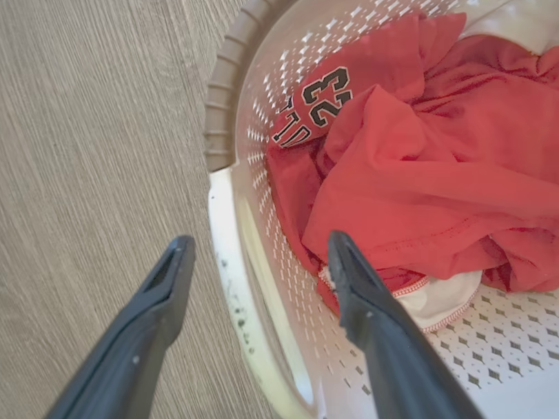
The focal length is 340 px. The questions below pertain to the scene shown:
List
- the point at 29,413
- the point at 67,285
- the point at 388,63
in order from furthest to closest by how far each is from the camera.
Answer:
1. the point at 29,413
2. the point at 67,285
3. the point at 388,63

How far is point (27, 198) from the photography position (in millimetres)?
273

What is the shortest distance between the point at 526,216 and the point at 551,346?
0.083 m

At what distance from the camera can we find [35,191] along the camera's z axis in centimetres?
27.2

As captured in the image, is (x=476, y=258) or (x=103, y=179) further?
(x=103, y=179)

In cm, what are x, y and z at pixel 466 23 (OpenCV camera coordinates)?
(11.6, -11.5, 20.3)

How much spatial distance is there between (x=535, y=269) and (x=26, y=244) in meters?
0.389

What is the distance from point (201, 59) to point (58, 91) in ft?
0.390

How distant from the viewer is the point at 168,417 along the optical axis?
1.046 ft

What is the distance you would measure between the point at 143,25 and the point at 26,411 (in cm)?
37.3

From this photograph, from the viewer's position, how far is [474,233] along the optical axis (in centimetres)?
20.2

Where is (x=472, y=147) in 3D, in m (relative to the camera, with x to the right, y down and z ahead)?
(0.114, -0.037, 0.200)

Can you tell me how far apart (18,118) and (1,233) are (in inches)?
3.94

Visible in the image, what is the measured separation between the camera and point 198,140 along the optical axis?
0.896 feet

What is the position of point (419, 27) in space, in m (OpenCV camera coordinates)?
(0.080, -0.104, 0.188)

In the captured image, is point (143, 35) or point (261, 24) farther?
point (143, 35)

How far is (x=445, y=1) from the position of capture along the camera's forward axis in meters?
0.187

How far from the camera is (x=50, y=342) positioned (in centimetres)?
29.9

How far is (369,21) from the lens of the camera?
0.594ft

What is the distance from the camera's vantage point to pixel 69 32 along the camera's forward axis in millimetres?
256

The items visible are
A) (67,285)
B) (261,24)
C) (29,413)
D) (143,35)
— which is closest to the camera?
(261,24)
